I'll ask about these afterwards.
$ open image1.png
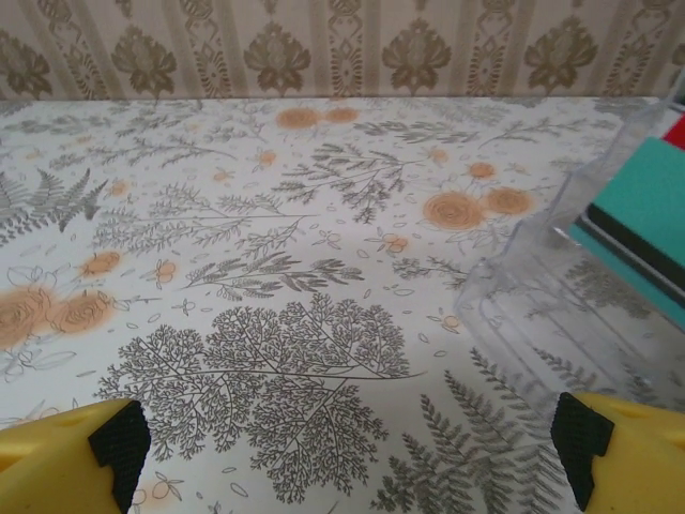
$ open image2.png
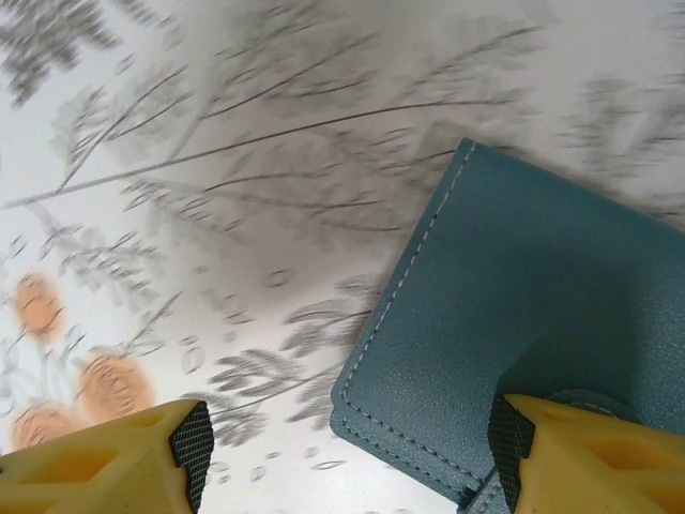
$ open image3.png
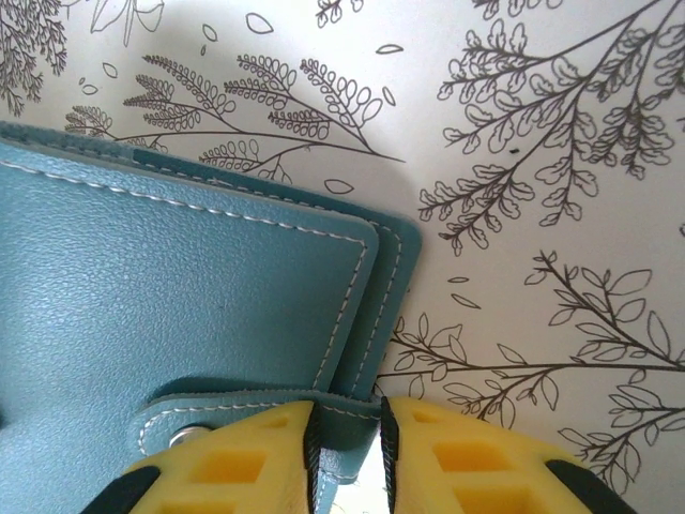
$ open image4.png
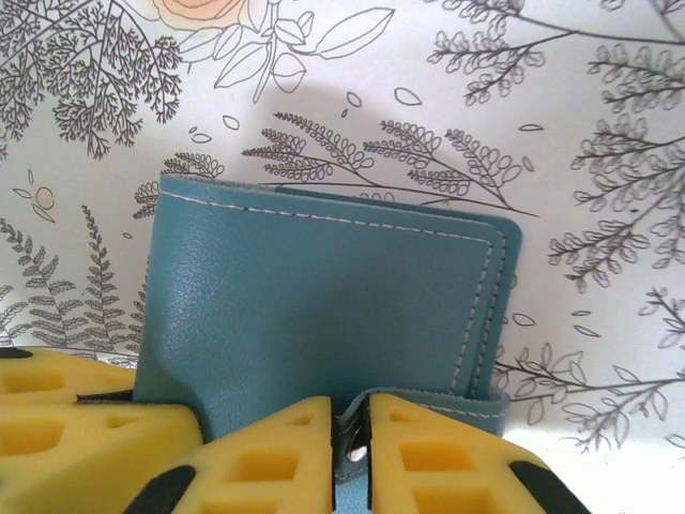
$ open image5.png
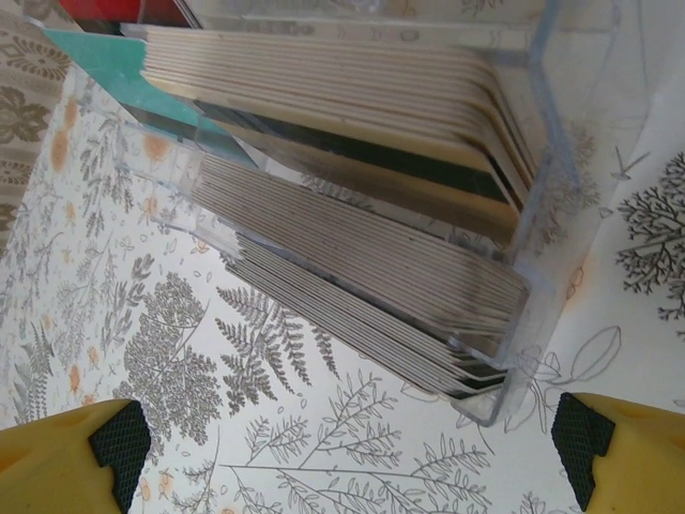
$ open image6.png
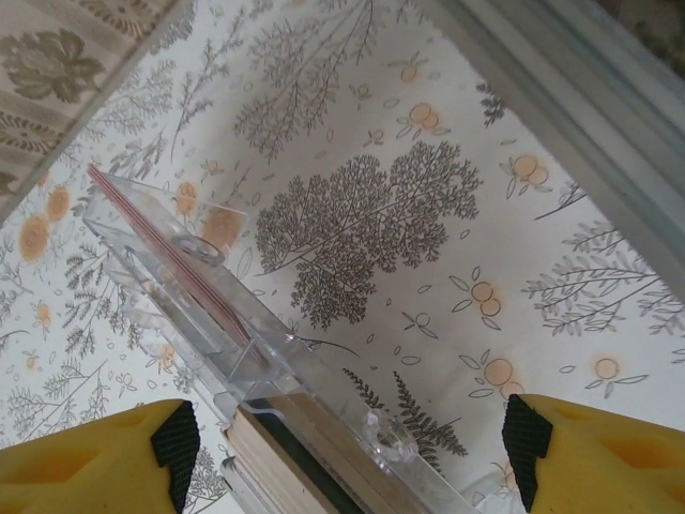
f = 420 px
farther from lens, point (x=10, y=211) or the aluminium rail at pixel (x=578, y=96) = point (x=10, y=211)
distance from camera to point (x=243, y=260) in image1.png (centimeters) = 26.5
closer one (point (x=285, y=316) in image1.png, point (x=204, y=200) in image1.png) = point (x=285, y=316) in image1.png
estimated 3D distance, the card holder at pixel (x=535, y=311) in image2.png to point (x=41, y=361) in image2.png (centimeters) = 15.8
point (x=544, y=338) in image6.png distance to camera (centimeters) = 18.4
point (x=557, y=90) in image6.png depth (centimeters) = 19.1
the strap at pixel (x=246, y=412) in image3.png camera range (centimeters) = 8.7
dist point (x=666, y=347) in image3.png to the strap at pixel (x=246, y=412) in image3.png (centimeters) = 7.8
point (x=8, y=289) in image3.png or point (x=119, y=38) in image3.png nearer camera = point (x=8, y=289) in image3.png
